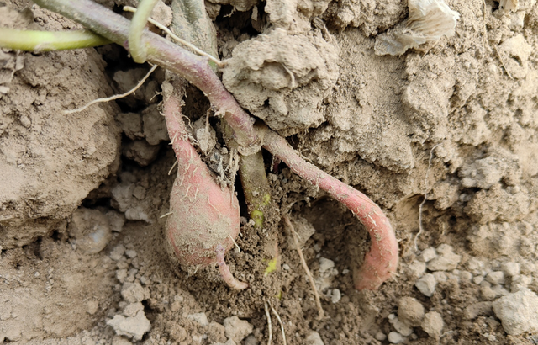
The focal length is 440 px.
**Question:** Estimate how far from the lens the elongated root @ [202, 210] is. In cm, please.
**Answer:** 25.4 centimetres.

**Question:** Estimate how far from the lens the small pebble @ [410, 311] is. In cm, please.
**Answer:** 27.2 centimetres.

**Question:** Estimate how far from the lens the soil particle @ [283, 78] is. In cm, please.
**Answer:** 22.5 centimetres.

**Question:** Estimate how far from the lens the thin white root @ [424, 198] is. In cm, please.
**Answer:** 28.7 centimetres.

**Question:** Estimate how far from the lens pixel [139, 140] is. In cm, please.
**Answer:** 29.2 centimetres.

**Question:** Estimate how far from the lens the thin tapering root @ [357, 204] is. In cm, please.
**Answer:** 26.2 centimetres.

